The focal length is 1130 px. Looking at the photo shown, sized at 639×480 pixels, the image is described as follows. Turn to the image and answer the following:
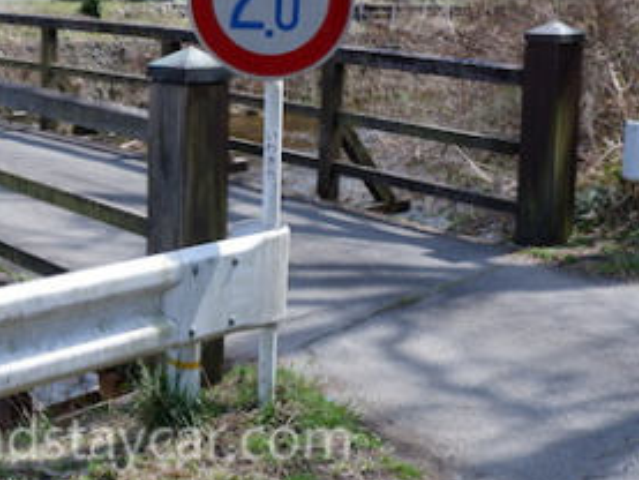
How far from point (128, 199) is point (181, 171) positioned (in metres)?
3.82

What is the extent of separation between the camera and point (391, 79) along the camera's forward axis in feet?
39.3

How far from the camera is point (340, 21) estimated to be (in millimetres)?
3530

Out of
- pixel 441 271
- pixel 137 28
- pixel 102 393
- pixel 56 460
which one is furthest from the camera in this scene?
pixel 137 28

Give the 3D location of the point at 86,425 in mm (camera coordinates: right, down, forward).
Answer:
(-779, 622, 3810)

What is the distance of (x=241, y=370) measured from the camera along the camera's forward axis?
412 centimetres

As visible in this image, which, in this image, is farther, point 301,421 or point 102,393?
point 102,393

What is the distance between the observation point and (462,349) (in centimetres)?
474

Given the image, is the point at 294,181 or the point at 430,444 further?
the point at 294,181

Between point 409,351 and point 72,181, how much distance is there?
12.8ft

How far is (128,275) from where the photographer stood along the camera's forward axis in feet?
10.9

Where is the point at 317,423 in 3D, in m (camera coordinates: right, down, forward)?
(-0.02, 0.58, 3.79)

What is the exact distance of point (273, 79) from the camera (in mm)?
3658

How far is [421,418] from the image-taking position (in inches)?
159

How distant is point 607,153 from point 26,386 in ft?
17.4

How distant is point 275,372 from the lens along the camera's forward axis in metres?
3.96

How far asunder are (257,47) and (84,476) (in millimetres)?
1426

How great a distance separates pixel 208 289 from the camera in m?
3.57

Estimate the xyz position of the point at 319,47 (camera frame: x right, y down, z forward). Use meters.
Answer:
(0.00, -0.60, 3.56)

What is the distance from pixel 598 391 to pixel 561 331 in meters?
0.68

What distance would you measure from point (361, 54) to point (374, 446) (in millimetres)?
3850

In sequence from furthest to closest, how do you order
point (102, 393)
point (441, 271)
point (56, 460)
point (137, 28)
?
1. point (137, 28)
2. point (441, 271)
3. point (102, 393)
4. point (56, 460)

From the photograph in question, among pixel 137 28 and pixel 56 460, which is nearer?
pixel 56 460
